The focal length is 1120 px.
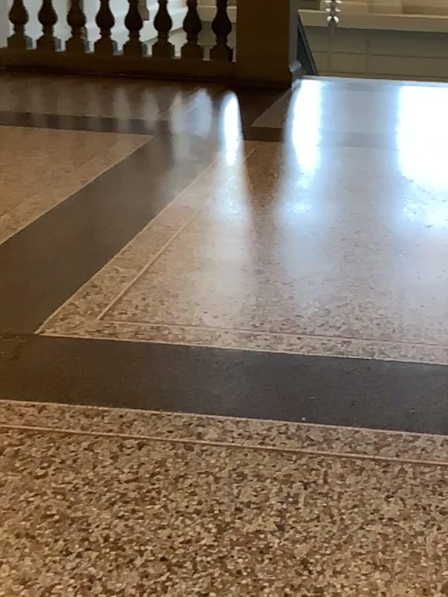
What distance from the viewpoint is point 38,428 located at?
339 centimetres

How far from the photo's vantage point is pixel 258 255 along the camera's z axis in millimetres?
4982

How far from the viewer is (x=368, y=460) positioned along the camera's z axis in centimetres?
321

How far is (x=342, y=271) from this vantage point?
477cm

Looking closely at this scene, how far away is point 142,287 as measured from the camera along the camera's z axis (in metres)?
4.59

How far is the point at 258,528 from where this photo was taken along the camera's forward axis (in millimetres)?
2858

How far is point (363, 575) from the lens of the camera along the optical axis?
8.70 feet

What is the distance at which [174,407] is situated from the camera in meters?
3.57
